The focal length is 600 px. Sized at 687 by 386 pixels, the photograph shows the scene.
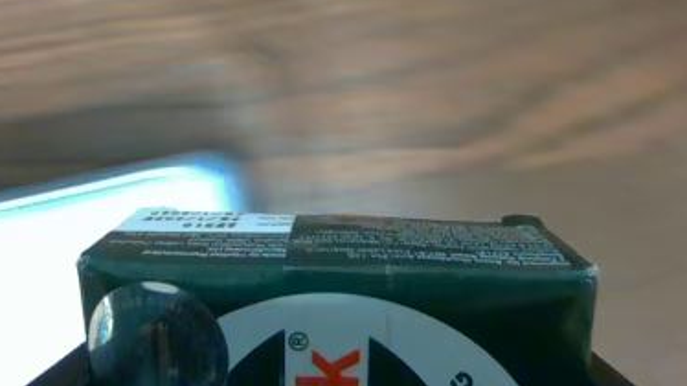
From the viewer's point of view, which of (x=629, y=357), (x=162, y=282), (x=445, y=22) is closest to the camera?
(x=162, y=282)

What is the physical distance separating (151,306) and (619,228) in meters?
0.259

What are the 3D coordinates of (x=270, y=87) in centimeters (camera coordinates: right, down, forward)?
(-3.2, -4.7, 26.3)

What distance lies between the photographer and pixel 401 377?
2.75 inches

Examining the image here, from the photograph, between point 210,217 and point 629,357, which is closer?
point 210,217

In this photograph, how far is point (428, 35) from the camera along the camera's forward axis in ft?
0.845

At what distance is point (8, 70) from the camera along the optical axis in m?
0.261

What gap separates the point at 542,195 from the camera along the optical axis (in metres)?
0.276

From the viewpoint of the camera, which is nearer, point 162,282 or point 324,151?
point 162,282

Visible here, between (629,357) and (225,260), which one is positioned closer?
(225,260)

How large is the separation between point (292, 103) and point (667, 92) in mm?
167

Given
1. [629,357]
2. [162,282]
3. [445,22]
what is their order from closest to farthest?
1. [162,282]
2. [445,22]
3. [629,357]

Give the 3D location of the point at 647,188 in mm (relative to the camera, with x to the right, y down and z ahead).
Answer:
(140, -2, 275)

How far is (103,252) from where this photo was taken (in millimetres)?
73

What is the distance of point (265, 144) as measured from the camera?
27.0cm

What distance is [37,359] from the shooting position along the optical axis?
0.923 feet

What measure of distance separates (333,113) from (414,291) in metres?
0.204

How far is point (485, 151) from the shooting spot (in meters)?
0.271

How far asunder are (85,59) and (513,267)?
0.794 ft

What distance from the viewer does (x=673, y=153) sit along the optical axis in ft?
0.888

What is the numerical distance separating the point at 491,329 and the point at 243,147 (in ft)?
0.700

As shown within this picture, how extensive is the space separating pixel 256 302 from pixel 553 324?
0.034m

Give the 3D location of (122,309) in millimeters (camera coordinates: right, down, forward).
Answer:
(-26, 13, 70)
